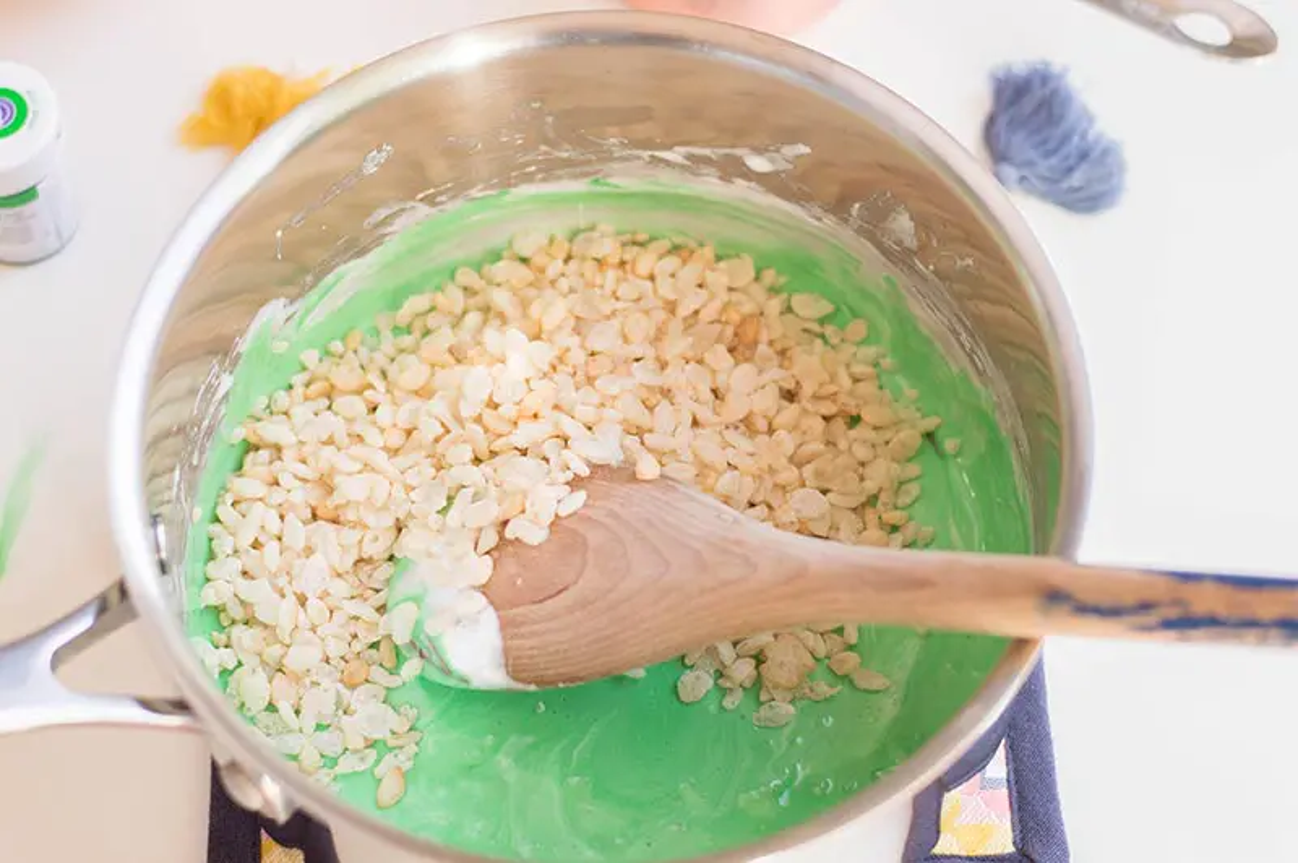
How far away does the point at (799, 412) sit from the point where this was shot? I need it in metres. Format: JSON
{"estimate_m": 0.463}
How far into the scene is the blue yarn bundle seen at (1052, 141), counting from the camera? I need it in metres. Format: JSON
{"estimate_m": 0.512}
What's the distance to the point at (790, 729) from the camera position? I need it in metres. Format: JSON
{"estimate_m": 0.441}
Could you estimate how far the point at (34, 119) is from the camera? I need it in metres. Format: JSON
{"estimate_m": 0.462}
What is the distance between the camera and the point at (946, 518)? I need it in metres. Format: JSON
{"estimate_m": 0.457}
